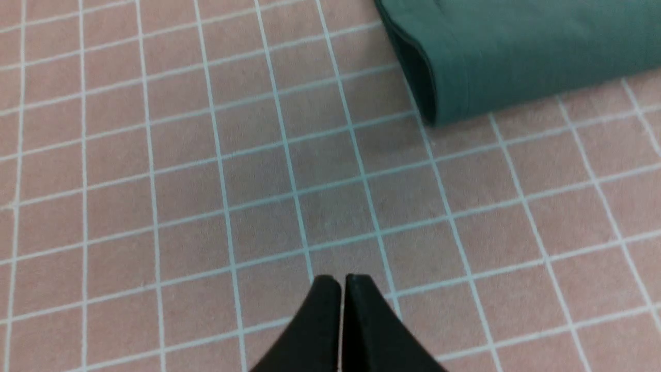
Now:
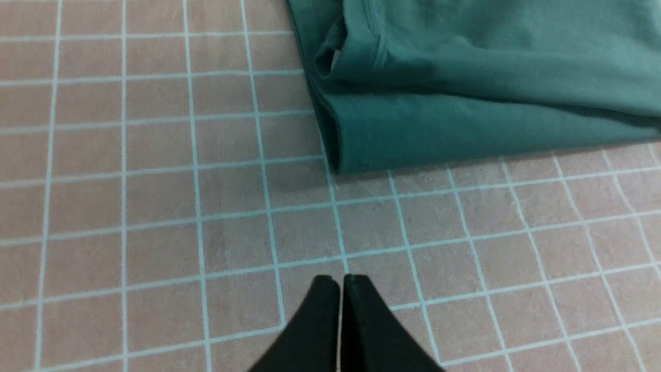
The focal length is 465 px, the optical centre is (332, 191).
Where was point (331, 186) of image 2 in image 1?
[427, 142]
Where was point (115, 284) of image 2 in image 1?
[225, 264]
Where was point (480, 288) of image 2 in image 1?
[613, 237]
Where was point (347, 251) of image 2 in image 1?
[453, 210]
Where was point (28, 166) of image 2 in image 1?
[133, 161]
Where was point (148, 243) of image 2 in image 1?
[250, 221]
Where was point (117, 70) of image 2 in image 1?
[198, 57]
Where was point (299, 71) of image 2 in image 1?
[377, 23]
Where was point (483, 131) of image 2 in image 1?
[599, 54]
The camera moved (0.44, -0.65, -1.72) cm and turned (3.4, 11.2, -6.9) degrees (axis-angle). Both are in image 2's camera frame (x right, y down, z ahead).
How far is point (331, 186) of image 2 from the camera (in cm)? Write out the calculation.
In image 1: (427, 142)
Lens distortion: small
Without the rotation = (427, 142) rotated by (-3.4, -11.2, 6.9) degrees = (338, 177)
Shift in y = 177 - 186 = -9 px, too small to triangulate
Depth by eye ≈ 34.6 cm
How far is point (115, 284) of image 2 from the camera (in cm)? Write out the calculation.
In image 1: (225, 264)
Lens distortion: small
Without the rotation = (225, 264) rotated by (-3.4, -11.2, 6.9) degrees = (111, 278)
Shift in y = 278 - 284 = -6 px, too small to triangulate
Depth by eye ≈ 29.3 cm
